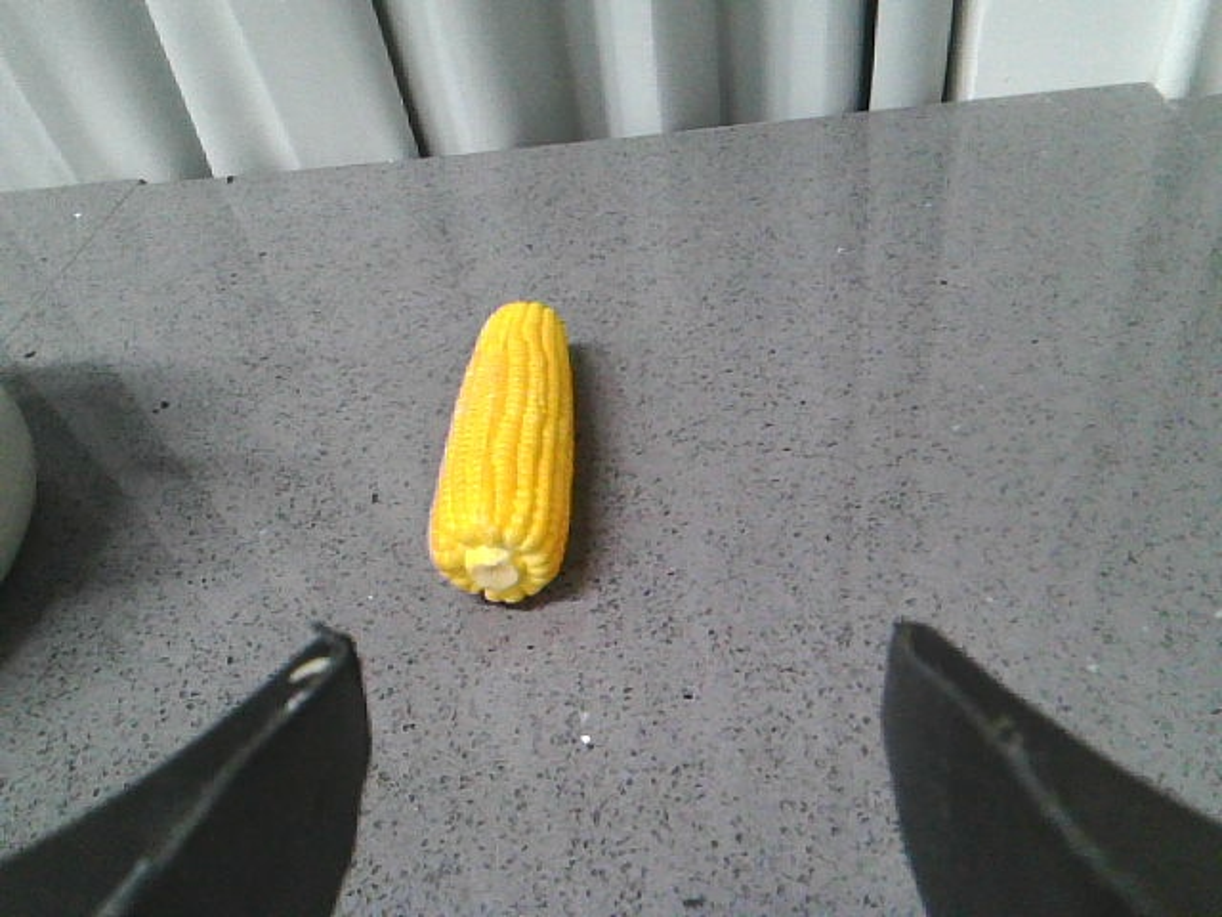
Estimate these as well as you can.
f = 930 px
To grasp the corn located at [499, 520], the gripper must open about 5.0 centimeters.
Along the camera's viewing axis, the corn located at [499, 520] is 32.8 centimeters out.
